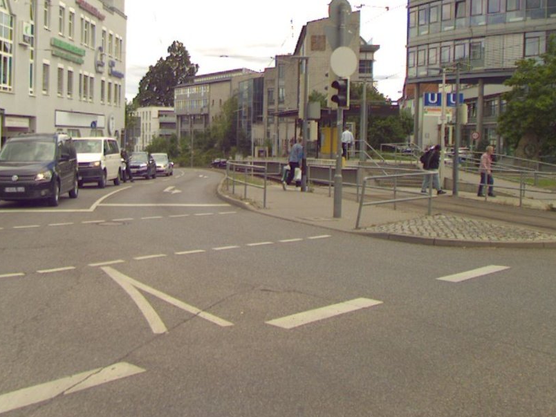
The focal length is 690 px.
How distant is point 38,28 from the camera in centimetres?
3209

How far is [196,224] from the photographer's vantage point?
488 inches

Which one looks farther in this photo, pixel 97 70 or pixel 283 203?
pixel 97 70

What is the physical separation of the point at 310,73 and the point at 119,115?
1190 inches

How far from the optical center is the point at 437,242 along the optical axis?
1090cm

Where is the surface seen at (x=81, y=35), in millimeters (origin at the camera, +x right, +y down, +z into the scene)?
(-11786, -9969, 39415)

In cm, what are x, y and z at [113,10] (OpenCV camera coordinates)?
(-1148, -1329, 4608)

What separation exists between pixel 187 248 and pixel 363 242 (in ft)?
9.20

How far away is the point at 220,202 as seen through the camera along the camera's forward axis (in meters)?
17.4

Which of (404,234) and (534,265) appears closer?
(534,265)

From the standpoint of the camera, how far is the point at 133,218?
42.6ft

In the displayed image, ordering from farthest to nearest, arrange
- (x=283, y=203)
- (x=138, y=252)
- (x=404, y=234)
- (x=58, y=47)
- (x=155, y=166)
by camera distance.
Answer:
(x=155, y=166) > (x=58, y=47) > (x=283, y=203) > (x=404, y=234) > (x=138, y=252)

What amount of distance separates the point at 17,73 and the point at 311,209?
2010 centimetres

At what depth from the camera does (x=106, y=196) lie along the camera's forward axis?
19024 millimetres

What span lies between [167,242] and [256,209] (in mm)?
5467

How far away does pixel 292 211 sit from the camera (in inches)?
578

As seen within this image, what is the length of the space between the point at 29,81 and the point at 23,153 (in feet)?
51.0

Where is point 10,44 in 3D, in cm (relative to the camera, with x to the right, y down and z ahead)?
(-1202, -704, 2898)

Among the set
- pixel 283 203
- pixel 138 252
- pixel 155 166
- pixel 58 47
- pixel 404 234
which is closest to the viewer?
pixel 138 252

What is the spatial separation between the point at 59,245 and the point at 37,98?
83.1 feet

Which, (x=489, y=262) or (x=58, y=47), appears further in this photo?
(x=58, y=47)

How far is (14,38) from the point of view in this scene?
96.5ft

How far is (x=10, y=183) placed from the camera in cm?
1538
